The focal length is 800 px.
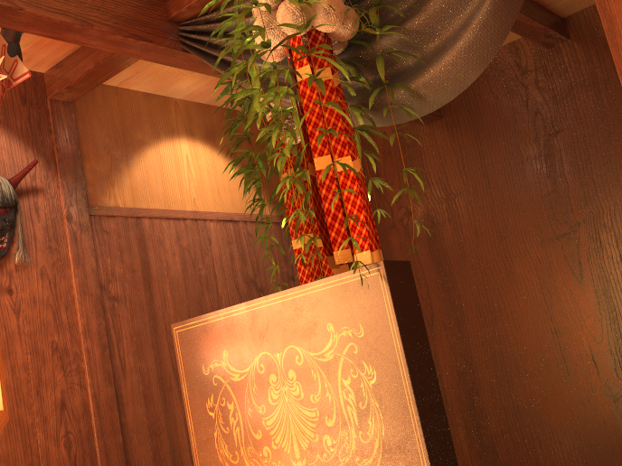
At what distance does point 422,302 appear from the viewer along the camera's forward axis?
461 centimetres

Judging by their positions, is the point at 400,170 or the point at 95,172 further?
the point at 400,170

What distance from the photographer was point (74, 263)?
11.0 feet

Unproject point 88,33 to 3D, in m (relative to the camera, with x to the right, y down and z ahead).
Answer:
(-0.77, -0.68, 2.72)

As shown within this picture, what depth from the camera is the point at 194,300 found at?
382 cm

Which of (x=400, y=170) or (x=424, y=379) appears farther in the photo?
(x=400, y=170)

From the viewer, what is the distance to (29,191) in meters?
3.29

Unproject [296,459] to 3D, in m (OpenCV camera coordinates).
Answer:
(-0.04, 0.63, 2.25)

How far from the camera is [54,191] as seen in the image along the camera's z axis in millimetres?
3385

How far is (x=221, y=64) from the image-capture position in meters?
2.91

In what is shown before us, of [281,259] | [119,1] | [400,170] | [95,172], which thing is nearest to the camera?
[119,1]

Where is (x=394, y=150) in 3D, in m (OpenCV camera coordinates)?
(0.50, -0.49, 4.75)

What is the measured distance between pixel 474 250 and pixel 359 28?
221cm

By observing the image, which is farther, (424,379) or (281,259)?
(281,259)

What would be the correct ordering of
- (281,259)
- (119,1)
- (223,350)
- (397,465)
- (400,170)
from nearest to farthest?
(397,465) < (223,350) < (119,1) < (281,259) < (400,170)

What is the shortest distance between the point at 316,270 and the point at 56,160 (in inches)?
48.4

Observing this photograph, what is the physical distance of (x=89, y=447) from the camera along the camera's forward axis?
3190mm

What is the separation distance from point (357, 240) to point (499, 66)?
2441 mm

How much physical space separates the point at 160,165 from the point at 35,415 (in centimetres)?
135

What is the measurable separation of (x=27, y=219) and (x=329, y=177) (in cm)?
154

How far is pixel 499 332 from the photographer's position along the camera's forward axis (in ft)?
14.1

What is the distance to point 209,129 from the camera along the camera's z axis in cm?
422

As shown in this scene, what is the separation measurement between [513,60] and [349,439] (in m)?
2.77
